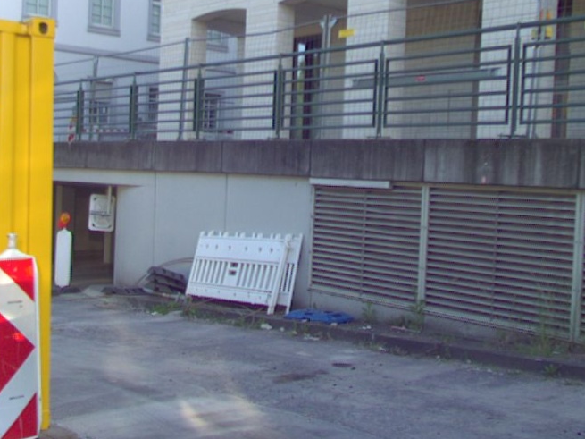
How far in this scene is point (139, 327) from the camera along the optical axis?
39.7ft

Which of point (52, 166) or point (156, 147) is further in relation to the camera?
point (156, 147)

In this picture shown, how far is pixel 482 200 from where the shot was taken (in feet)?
33.0

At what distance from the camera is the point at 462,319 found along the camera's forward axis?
10226 millimetres

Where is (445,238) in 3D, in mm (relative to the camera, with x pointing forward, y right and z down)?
(10403, 1745, 204)

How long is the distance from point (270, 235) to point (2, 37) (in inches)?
305

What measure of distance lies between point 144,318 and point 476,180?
18.1 feet

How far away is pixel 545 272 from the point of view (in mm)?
9433

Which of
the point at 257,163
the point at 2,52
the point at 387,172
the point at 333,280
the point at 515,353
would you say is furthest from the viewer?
the point at 257,163

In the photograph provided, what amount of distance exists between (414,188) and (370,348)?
6.48 feet

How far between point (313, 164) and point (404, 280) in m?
2.10

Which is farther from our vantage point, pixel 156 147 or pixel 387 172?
pixel 156 147

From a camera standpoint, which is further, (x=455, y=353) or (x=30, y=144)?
(x=455, y=353)

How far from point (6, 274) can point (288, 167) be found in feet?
25.4

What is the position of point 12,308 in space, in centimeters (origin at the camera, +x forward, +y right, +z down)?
(483, -155, 48)

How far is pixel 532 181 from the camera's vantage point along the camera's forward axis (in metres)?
9.40

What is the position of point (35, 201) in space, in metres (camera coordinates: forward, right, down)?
(5.46, -1.61, -0.11)

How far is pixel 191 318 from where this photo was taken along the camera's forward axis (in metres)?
12.9

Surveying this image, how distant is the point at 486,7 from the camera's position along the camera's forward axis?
54.8ft

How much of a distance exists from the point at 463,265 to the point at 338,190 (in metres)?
2.21

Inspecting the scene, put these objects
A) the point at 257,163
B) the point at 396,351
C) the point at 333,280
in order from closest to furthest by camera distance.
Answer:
the point at 396,351 → the point at 333,280 → the point at 257,163

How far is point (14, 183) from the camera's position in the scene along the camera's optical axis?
5425mm

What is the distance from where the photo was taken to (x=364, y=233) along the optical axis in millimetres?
11483
